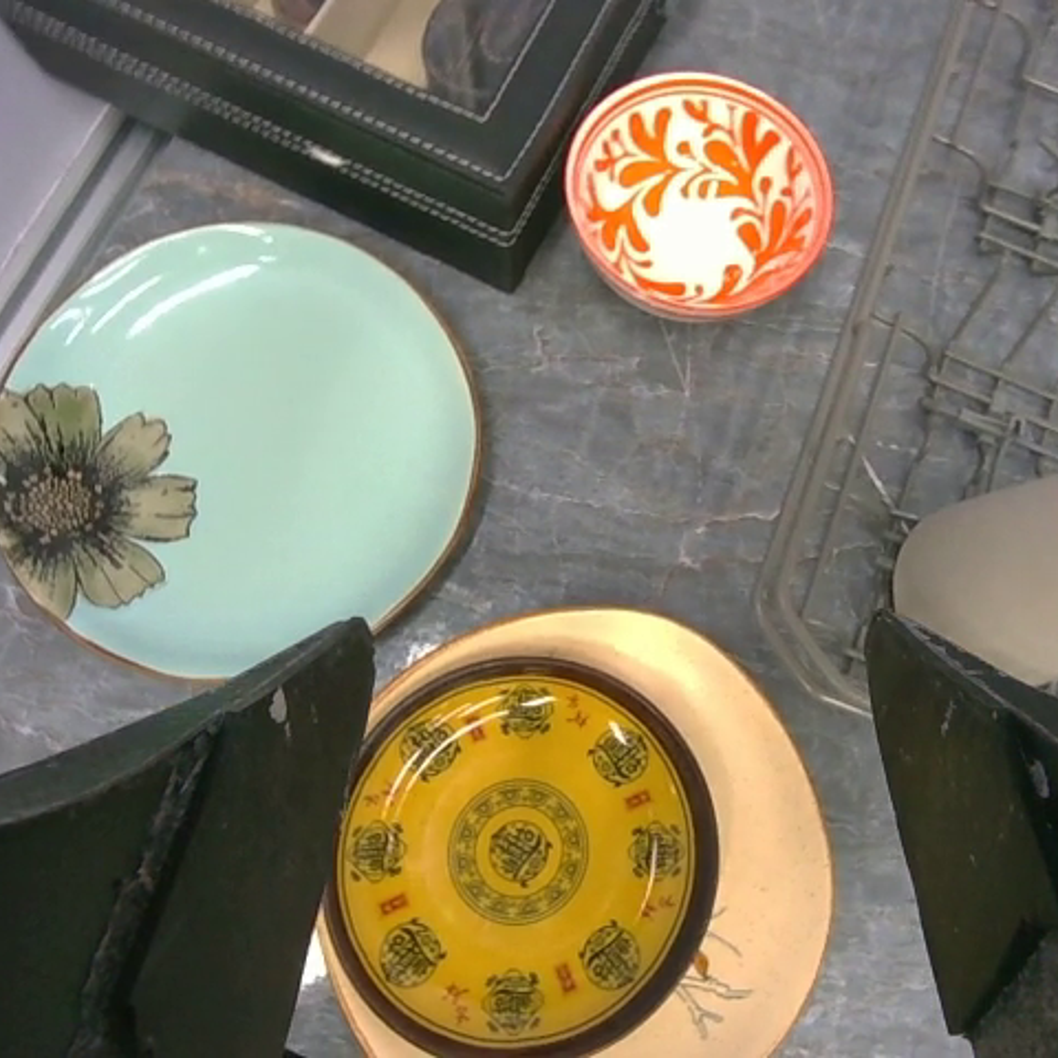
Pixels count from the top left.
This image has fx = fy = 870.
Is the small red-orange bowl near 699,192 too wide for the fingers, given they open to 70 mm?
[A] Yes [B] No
[A]

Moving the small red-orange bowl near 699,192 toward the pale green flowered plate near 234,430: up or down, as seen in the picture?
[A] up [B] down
[B]

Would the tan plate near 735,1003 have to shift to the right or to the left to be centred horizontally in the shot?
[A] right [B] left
[B]

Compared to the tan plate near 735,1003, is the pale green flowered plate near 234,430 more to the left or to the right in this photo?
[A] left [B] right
[A]

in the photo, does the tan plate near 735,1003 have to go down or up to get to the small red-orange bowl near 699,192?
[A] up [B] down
[A]

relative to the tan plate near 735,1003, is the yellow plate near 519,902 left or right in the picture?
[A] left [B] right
[A]

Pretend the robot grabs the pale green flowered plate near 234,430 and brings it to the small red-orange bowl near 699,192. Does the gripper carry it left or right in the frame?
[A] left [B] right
[B]

